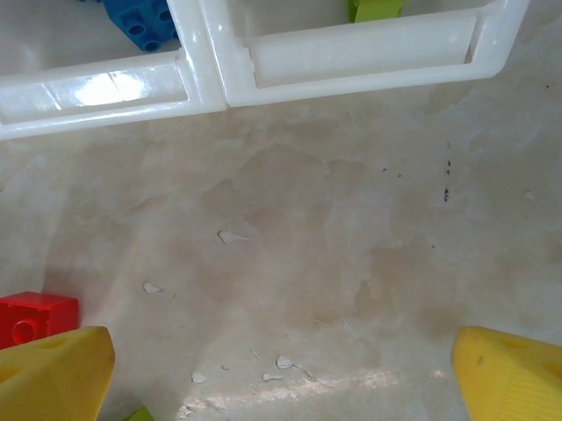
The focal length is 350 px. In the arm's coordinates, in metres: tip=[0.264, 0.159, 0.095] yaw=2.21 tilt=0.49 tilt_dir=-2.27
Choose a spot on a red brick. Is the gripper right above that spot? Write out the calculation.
Red brick: pixel (35, 317)
Where the gripper would land: (302, 285)
Gap right in the picture ≈ -0.134 m
Gap up in the picture ≈ -0.015 m
Picture right, in the arm's axes = (cos(yaw), sin(yaw)) = (cos(2.21), sin(2.21)) = (-0.597, 0.803)
Picture up, in the arm's axes = (-sin(yaw), cos(yaw)) = (-0.803, -0.597)
Move = gap right · picture right + gap up · picture up = -0.134 · (-0.597, 0.803) + (-0.015) · (-0.803, -0.597) = (0.092, -0.099) m
New position = tip + move = (0.264, 0.159) + (0.092, -0.099) = (0.356, 0.060) m
Length of the move = √(0.092² + (-0.099)²) = 0.135 m
Lined up (within 0.02 m)? 0.135 ≥ 0.02, so no
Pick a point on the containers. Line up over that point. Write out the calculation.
Containers: pixel (351, 61)
Where the gripper would land: (302, 285)
Gap right in the picture ≈ 0.023 m
Gap up in the picture ≈ 0.099 m
Picture right, in the arm's axes = (cos(yaw), sin(yaw)) = (cos(2.21), sin(2.21)) = (-0.597, 0.803)
Picture up, in the arm's axes = (-sin(yaw), cos(yaw)) = (-0.803, -0.597)
Move = gap right · picture right + gap up · picture up = 0.023 · (-0.597, 0.803) + 0.099 · (-0.803, -0.597) = (-0.093, -0.041) m
New position = tip + move = (0.264, 0.159) + (-0.093, -0.041) = (0.171, 0.118) m
Length of the move = √((-0.093)² + (-0.041)²) = 0.102 m
Already lined up (within 0.02 m)? 0.102 ≥ 0.02, so no
